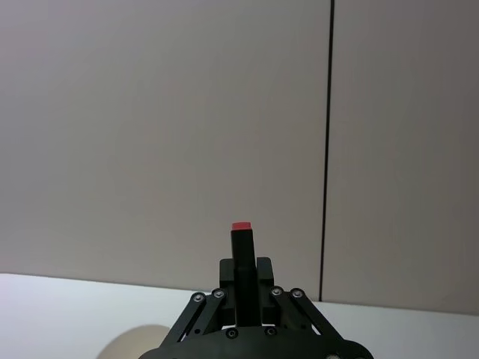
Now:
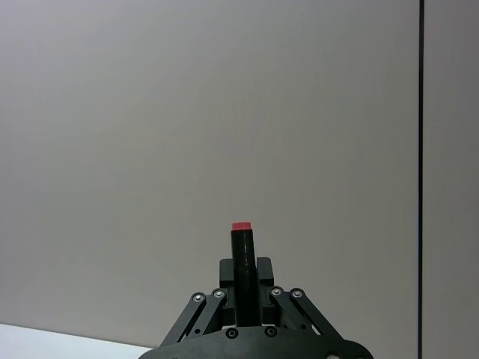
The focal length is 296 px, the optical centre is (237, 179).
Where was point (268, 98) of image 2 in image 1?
[198, 56]
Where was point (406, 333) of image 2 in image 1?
[312, 258]
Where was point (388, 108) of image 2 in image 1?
[303, 71]
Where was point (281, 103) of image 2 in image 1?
[210, 62]
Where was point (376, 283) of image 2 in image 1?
[291, 220]
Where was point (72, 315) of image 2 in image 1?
[27, 257]
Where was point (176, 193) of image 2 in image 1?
[117, 144]
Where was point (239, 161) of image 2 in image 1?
[175, 116]
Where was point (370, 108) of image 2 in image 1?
[288, 71]
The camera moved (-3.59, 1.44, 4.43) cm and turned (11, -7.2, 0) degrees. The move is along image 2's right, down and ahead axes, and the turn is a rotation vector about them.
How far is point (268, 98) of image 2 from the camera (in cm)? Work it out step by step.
Match in image 1: (198, 56)
Lens distortion: small
Corrected for the turn = (198, 56) rotated by (-11, 7.2, 0) degrees = (237, 119)
Shift in x = 237 − 268 = -31 px
Pixels from centre = 237 − 237 = 0 px
Depth = (focal length × move right − pixels from centre × move ahead) / shift = (296 × (-3.59) − 0 × 4.43) / (-31) = (-1062.64 − 0) / (-31) = -1062.64 / (-31) = 34.3 cm
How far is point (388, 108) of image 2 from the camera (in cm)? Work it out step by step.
Match in image 1: (303, 71)
Lens distortion: small
Corrected for the turn = (303, 71) rotated by (-11, 7.2, 0) degrees = (339, 129)
Shift in x = 339 − 388 = -49 px
Pixels from centre = 339 − 237 = 102 px
Depth = (focal length × move right − pixels from centre × move ahead) / shift = (296 × (-3.59) − 102 × 4.43) / (-49) = (-1062.64 − 451.86) / (-49) = -1514.5 / (-49) = 30.9 cm
